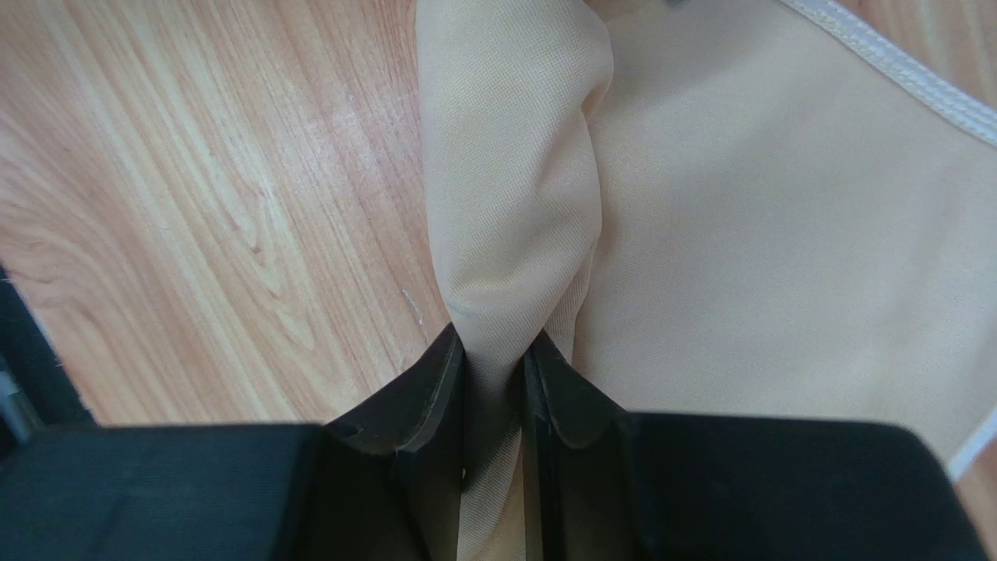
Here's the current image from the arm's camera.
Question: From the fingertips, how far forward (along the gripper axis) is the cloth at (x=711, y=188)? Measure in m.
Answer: Around 0.032 m

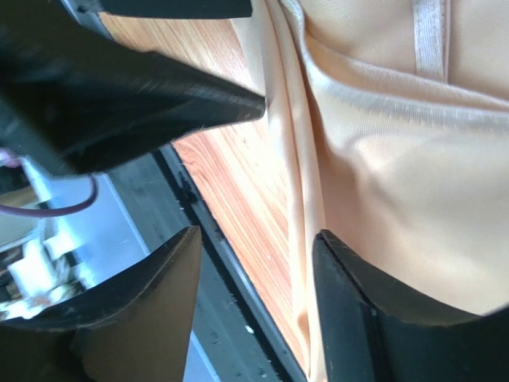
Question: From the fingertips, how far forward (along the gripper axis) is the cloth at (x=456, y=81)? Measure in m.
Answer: Around 0.031 m

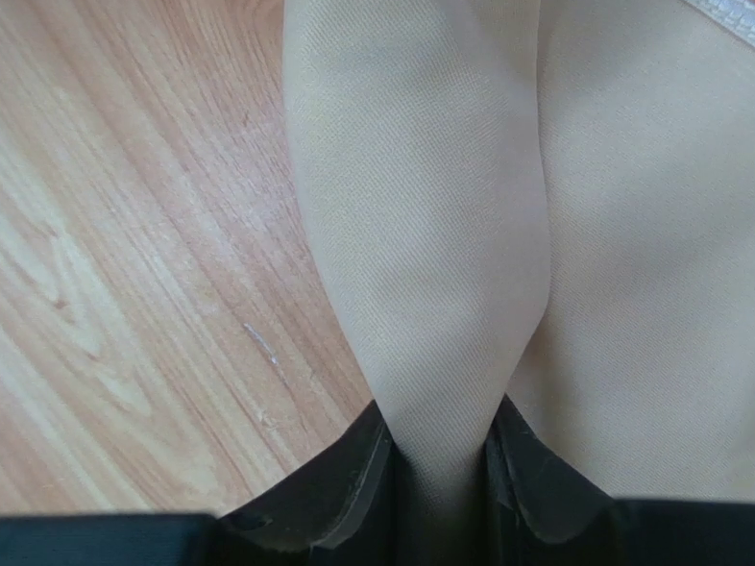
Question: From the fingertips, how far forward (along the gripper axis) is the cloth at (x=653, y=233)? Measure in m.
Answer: Around 0.029 m

